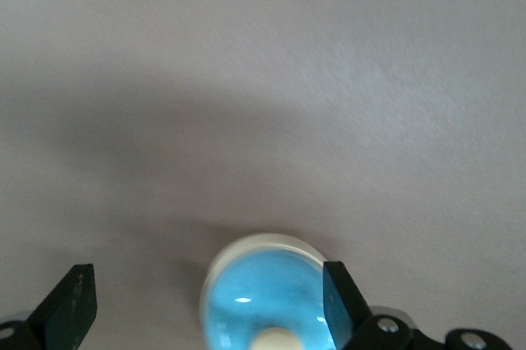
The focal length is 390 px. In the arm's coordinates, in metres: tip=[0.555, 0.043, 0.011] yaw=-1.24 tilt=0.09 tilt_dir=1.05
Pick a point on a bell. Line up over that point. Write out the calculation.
Bell: pixel (264, 307)
Going straight down, the gripper lands at: (208, 269)
Gap right in the image ≈ 0.023 m
Gap up in the image ≈ -0.009 m
Image right, in the arm's axes = (cos(yaw), sin(yaw)) = (cos(-1.24), sin(-1.24)) = (0.325, -0.946)
Image up, in the arm's axes = (-sin(yaw), cos(yaw)) = (0.946, 0.325)
Move = gap right · image right + gap up · image up = 0.023 · (0.325, -0.946) + (-0.009) · (0.946, 0.325) = (-0.001, -0.025) m
New position = tip + move = (0.555, 0.043) + (-0.001, -0.025) = (0.554, 0.018) m
Length of the move = √((-0.001)² + (-0.025)²) = 0.025 m
Already lined up (within 0.02 m)? 0.025 ≥ 0.02, so no
